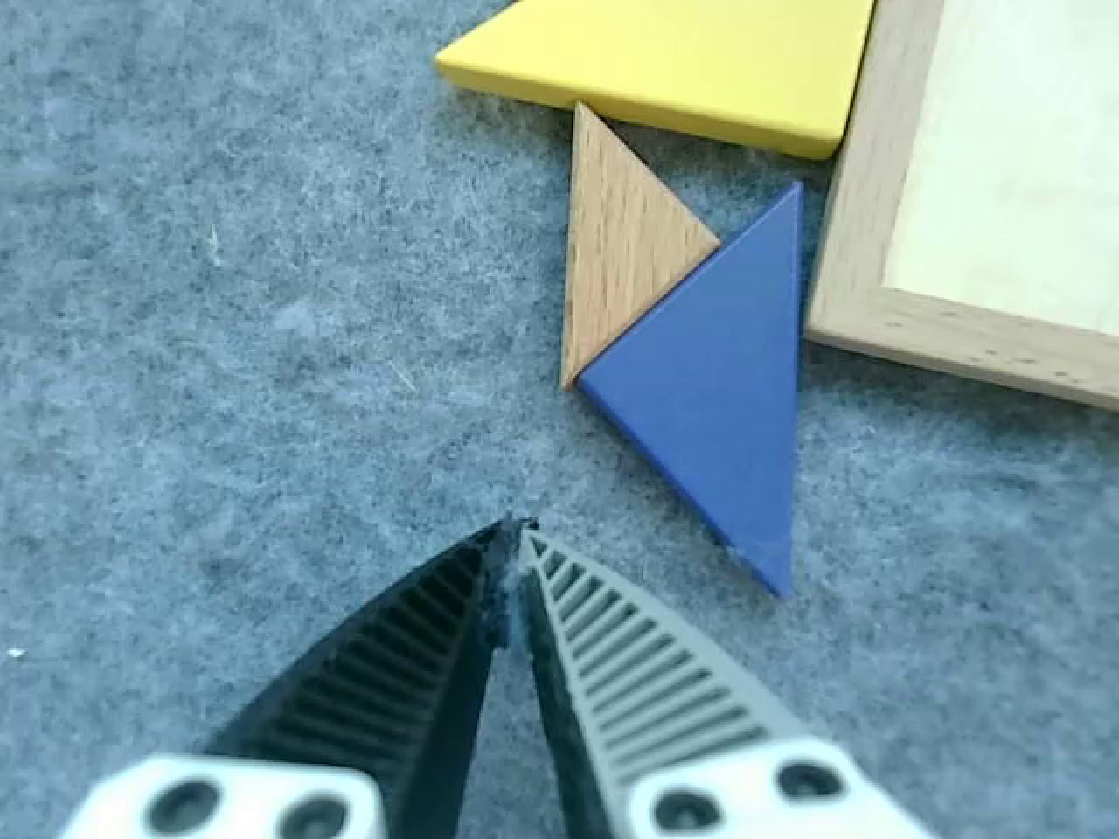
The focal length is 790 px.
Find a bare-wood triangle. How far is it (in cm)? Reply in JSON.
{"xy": [621, 236], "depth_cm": 12.7}
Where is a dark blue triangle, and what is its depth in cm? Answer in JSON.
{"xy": [717, 374], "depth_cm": 12.4}
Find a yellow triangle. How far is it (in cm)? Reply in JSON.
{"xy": [700, 60], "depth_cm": 12.8}
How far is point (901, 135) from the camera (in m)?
0.124
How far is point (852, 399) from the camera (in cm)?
13.0
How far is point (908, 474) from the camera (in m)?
0.129
